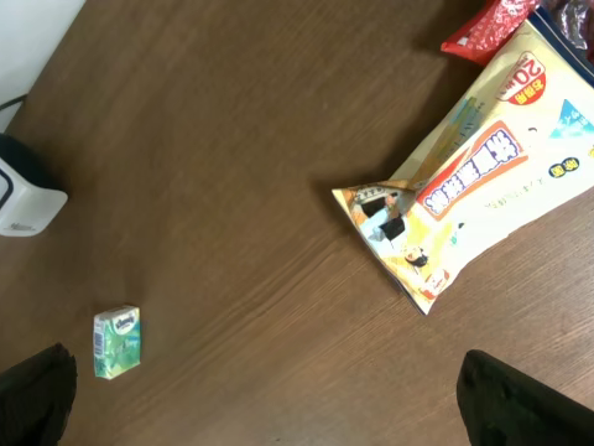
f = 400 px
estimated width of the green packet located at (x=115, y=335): 2 in
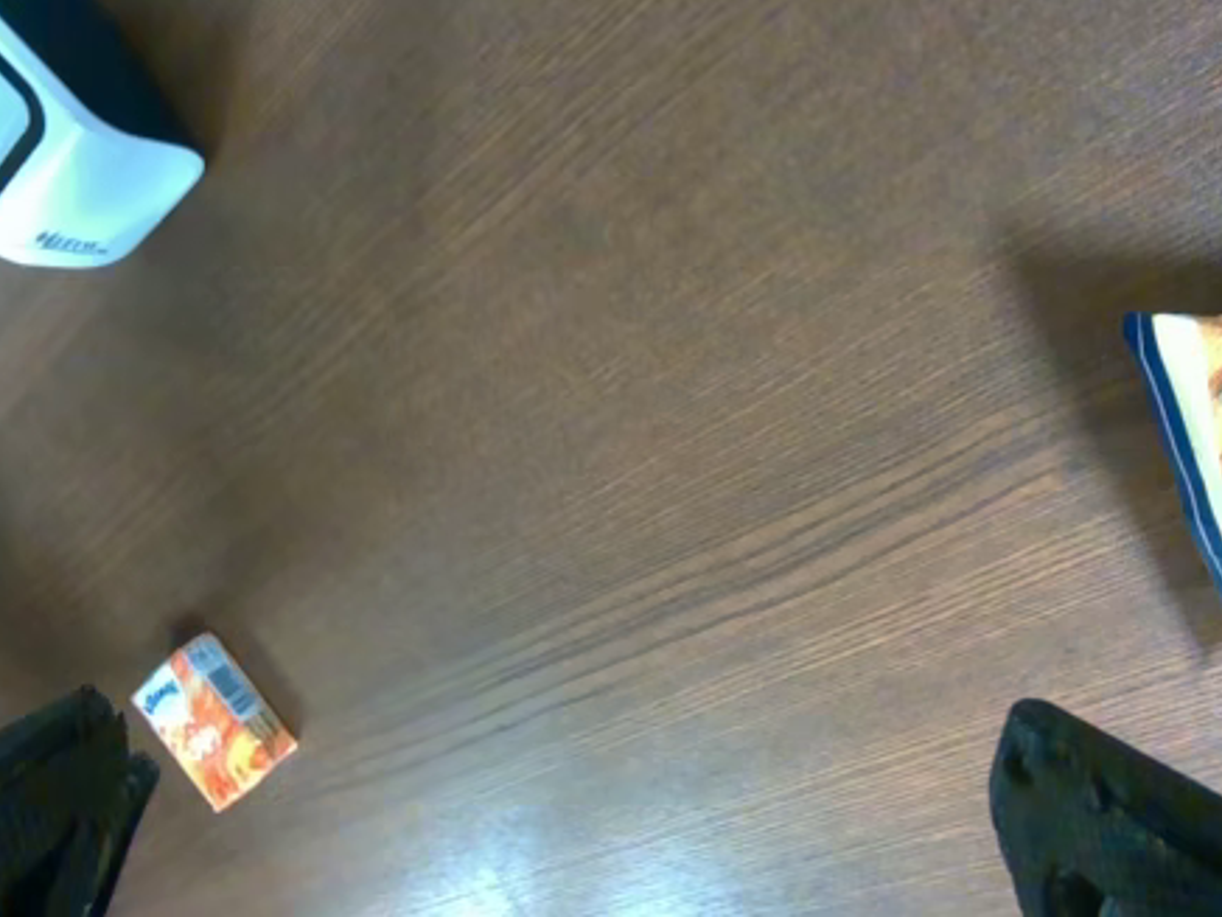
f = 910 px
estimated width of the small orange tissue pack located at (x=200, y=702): 2 in
